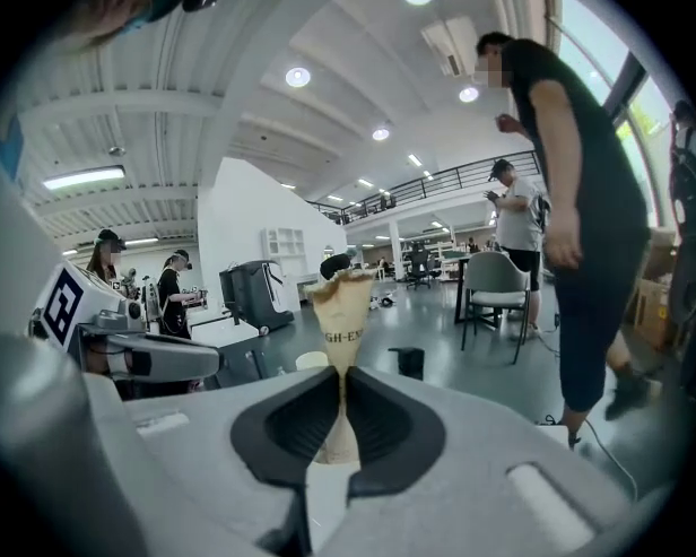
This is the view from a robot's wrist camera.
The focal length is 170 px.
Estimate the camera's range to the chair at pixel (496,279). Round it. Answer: 3 feet
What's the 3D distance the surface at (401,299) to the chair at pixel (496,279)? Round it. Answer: 8 feet
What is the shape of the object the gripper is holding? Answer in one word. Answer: Cone
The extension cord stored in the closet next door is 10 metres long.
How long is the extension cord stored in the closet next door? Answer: The extension cord is 10 metres long.
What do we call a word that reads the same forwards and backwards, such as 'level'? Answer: A word that reads the same in both directions is called a palindrome.
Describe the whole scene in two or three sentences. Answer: A wrist-mounted fisheye camera looks out over a large, bright indoor workspace with a white ceiling, round and strip lights, and a grey floor. Several people are standing or walking around, with chairs, a table and equipment nearby, and a railed upper level in the background. In the foreground, dark gripper jaws pinch a tan, cone-shaped object with dark lettering on it.
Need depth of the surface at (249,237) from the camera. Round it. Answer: 10 feet
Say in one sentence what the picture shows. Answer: The picture shows a gripper with dark jaws pinching a tan cone-shaped object in a busy, open workspace with several people in it.
